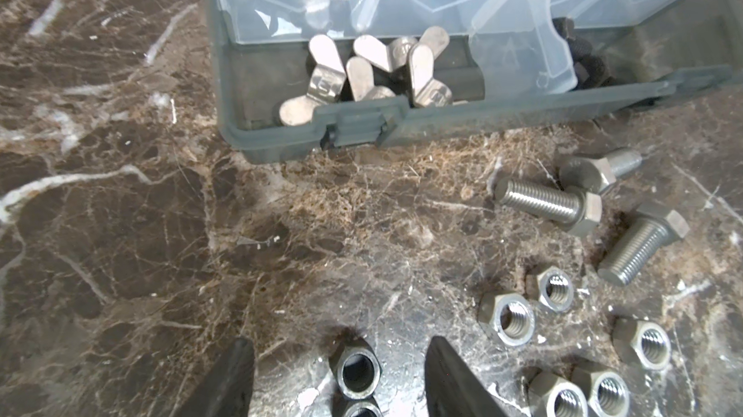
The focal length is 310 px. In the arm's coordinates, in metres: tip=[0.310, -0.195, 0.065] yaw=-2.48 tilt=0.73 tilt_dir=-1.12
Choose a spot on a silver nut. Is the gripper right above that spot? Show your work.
Silver nut: pixel (641, 343)
Spot straight below the gripper: (316, 322)
Gap right in the picture ≈ 0.191 m
Gap up in the picture ≈ -0.017 m
Picture right, in the arm's axes = (cos(yaw), sin(yaw)) = (cos(-2.48), sin(-2.48)) = (-0.789, -0.614)
Picture up, in the arm's axes = (-sin(yaw), cos(yaw)) = (0.614, -0.789)
Move = gap right × picture right + gap up × picture up = 0.191 × (-0.789, -0.614) + (-0.017) × (0.614, -0.789) = (-0.161, -0.104) m
Goal = tip + move = (0.310, -0.195) + (-0.161, -0.104) = (0.149, -0.299) m
Distance to move = √((-0.161)² + (-0.104)²) = 0.192 m
Lined up (within 0.02 m)? 0.192 ≥ 0.02, so no
